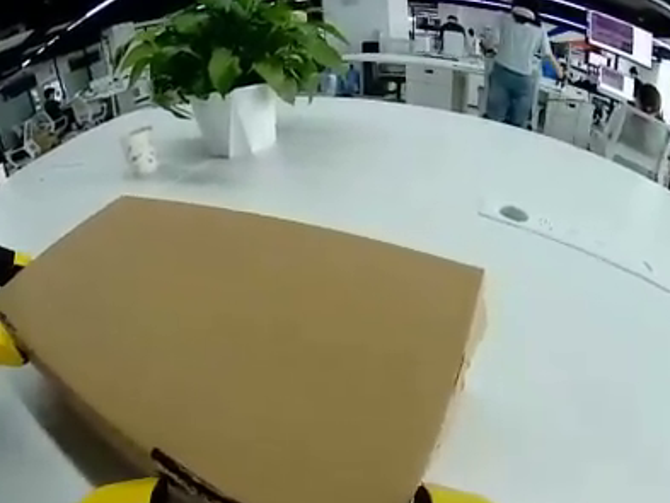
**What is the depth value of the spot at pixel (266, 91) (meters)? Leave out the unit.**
0.571

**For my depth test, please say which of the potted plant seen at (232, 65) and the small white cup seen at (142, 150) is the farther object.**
small white cup

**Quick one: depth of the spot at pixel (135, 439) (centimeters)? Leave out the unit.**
9.0

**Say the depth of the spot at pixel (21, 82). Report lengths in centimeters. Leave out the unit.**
370.7

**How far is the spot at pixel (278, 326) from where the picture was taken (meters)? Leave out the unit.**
0.126

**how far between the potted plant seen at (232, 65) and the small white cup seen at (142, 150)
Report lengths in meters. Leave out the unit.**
0.260

